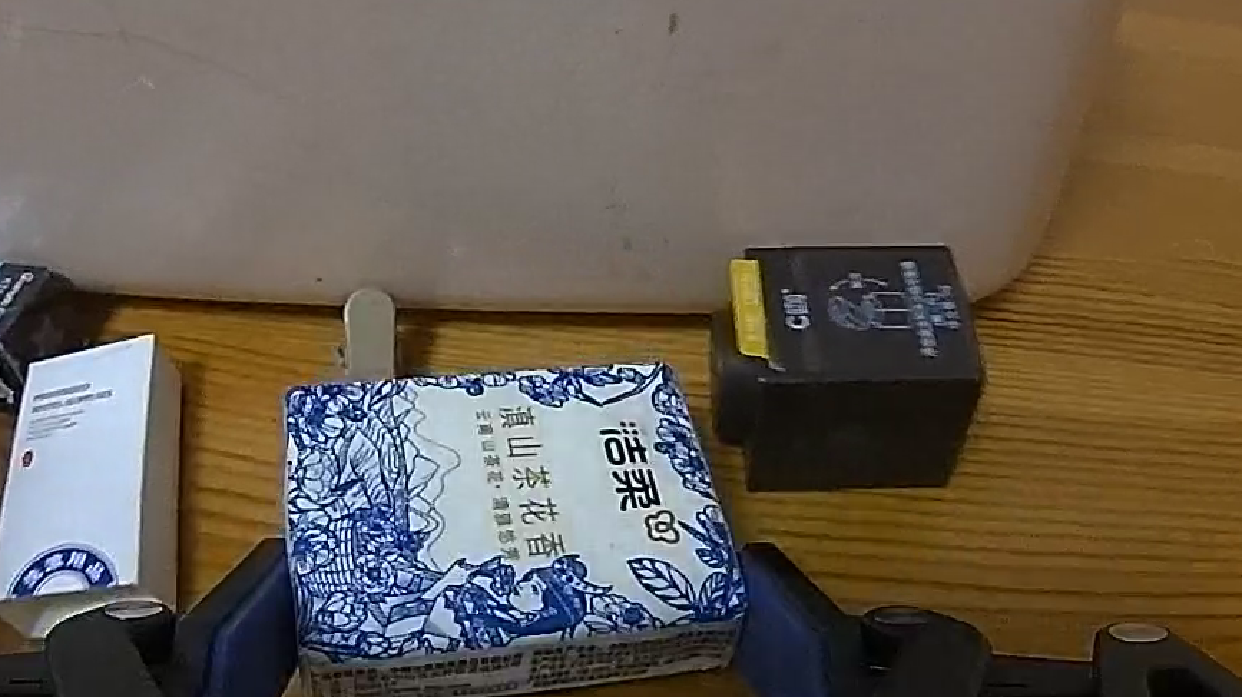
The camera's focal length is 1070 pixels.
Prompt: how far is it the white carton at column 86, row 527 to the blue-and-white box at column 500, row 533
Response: About 89 millimeters.

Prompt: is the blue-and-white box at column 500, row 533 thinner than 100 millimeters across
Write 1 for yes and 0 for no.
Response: 1

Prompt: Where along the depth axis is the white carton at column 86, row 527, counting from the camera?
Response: The camera is 178 millimeters from the white carton at column 86, row 527.

